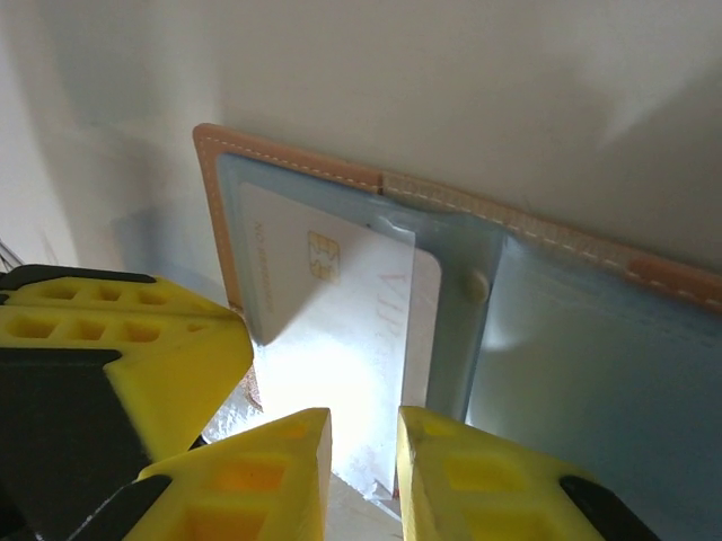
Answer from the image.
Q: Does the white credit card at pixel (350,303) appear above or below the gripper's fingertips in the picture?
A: The white credit card at pixel (350,303) appears above the gripper's fingertips in the picture.
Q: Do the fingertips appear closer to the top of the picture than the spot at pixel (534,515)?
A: Yes.
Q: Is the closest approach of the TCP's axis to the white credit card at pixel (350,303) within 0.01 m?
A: no
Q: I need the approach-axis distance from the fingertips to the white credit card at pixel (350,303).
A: Looks like 12 mm.
